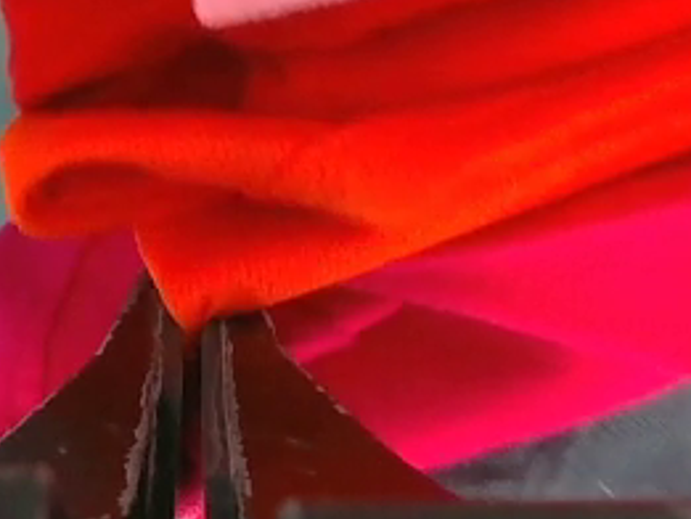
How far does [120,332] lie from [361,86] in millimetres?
38

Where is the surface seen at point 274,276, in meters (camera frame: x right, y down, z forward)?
(-0.008, 0.002, 0.114)

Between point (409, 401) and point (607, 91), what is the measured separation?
51mm

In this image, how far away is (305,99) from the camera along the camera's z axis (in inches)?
4.48

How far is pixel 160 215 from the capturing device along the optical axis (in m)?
0.117

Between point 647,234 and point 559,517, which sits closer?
point 559,517

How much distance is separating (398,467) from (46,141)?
0.054 metres

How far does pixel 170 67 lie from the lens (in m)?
0.117

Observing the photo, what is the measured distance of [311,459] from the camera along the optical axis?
0.277ft

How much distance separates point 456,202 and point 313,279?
0.058ft

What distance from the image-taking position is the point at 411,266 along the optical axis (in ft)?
0.397

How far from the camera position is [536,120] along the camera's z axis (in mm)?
109

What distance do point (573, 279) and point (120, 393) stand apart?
0.056m

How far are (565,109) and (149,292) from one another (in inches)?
2.13

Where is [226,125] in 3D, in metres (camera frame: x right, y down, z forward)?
(-0.013, -0.014, 0.110)

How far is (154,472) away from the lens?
0.080 m

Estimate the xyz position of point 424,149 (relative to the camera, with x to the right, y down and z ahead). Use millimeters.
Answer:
(8, -11, 107)

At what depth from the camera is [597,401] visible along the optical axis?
0.141m

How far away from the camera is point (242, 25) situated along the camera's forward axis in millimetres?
109
